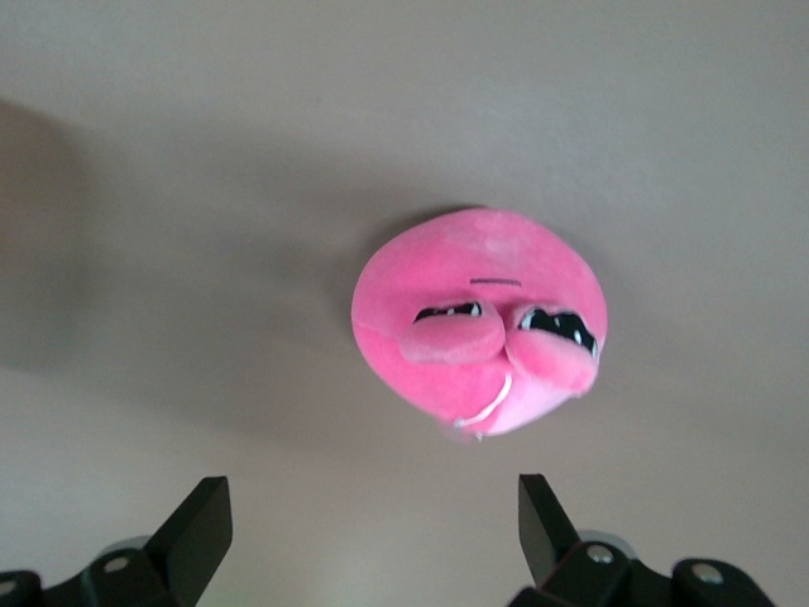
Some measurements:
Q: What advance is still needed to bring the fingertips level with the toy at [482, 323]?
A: approx. 10.6 centimetres
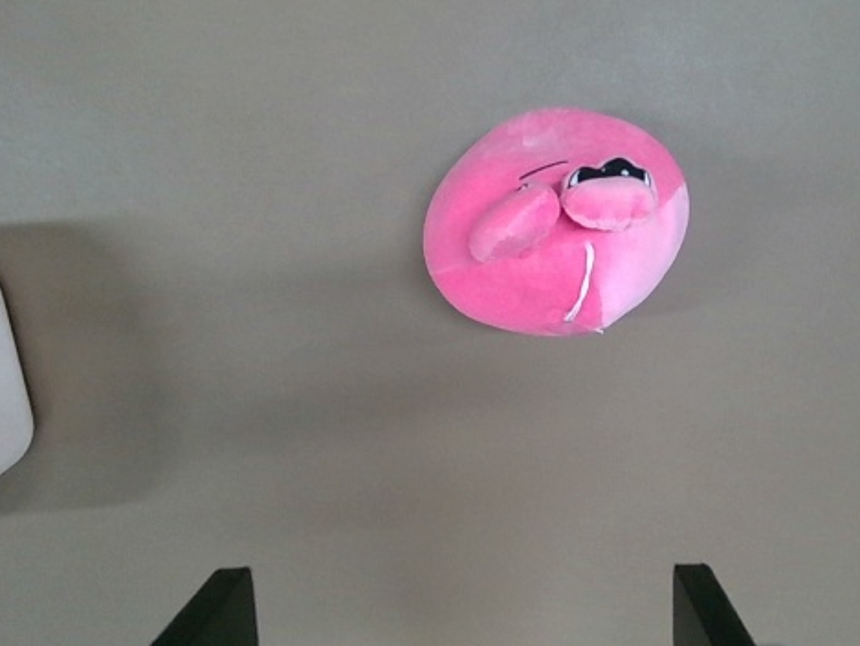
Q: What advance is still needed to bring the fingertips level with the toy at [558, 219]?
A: approx. 28.0 centimetres
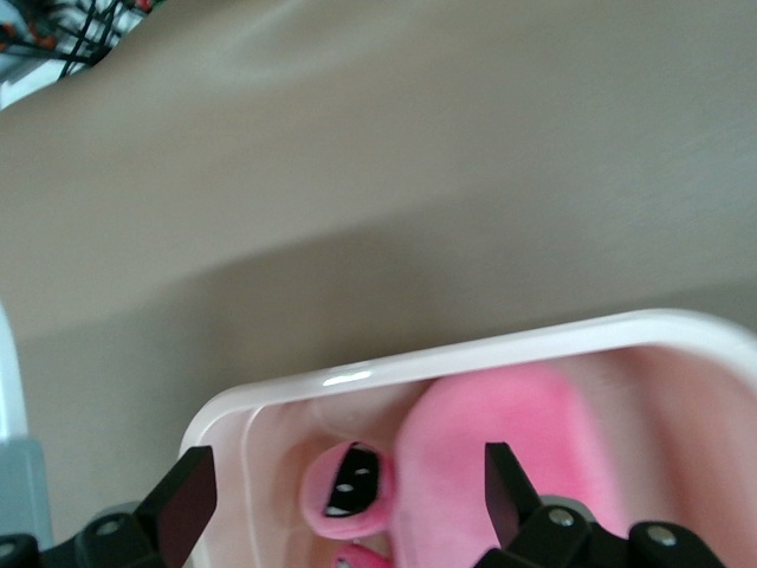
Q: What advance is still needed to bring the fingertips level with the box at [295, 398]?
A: approx. 9.0 centimetres
